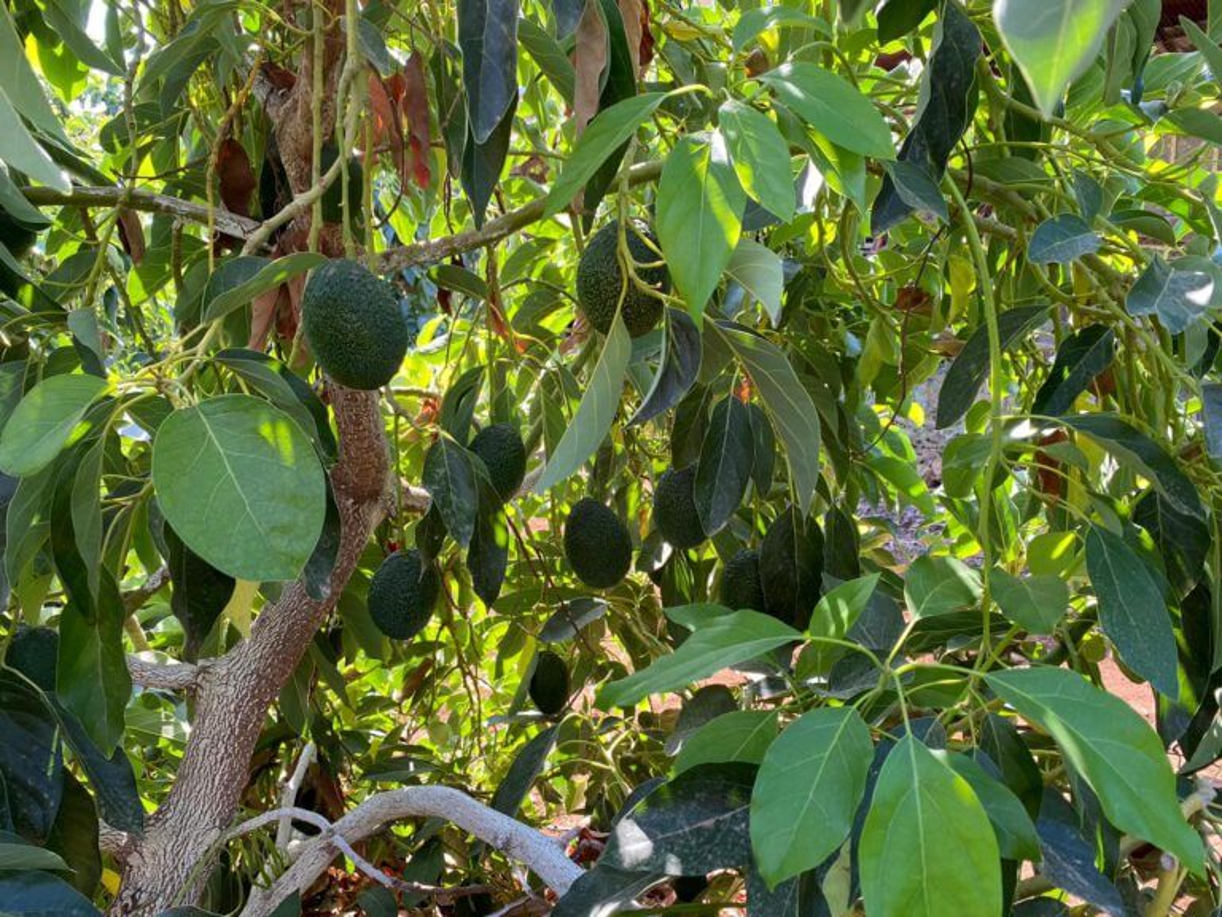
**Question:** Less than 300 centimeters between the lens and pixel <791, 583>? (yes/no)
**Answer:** yes

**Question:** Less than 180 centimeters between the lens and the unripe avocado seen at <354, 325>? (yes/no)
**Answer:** yes

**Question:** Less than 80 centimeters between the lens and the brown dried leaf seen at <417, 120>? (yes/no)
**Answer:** no

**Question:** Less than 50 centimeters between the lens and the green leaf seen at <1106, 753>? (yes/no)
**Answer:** no

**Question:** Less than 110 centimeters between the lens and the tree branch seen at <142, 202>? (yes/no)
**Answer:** no

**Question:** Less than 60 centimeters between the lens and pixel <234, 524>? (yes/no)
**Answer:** no

